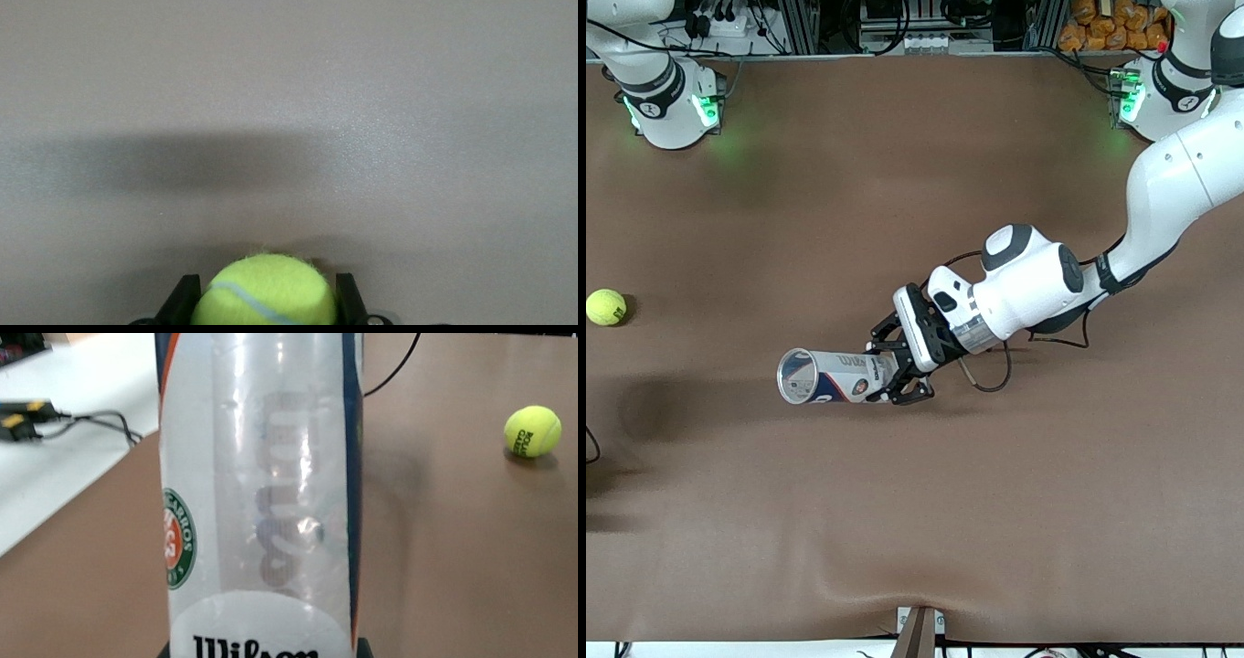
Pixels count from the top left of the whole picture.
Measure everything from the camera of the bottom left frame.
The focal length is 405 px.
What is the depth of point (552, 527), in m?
0.448
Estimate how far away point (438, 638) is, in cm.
34.3
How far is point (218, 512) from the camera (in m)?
0.104
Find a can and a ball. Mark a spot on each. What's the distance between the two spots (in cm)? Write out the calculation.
Can: at (261, 473), depth ≈ 10.2 cm
Ball: at (532, 431), depth ≈ 52.4 cm
Gap across the image ≈ 33.6 cm
Depth gap = 52.4 − 10.2 = 42.2 cm
Total distance = √(gap across the image² + depth gap²) = √(33.6² + 42.2²) = 53.9 cm
